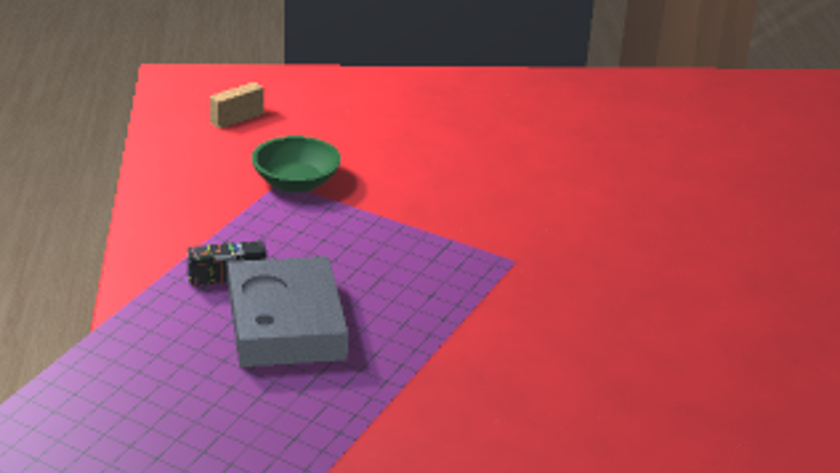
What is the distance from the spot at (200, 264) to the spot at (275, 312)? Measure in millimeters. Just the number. 96
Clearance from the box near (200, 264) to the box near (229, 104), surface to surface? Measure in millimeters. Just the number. 247
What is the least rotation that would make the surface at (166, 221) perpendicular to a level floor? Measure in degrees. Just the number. 90
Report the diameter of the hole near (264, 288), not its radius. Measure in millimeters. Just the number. 37
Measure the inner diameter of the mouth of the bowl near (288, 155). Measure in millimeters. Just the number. 74
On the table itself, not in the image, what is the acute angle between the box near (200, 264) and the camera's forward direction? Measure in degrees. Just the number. 73
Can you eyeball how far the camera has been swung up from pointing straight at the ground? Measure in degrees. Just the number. 57
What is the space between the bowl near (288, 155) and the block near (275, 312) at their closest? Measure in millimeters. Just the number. 127
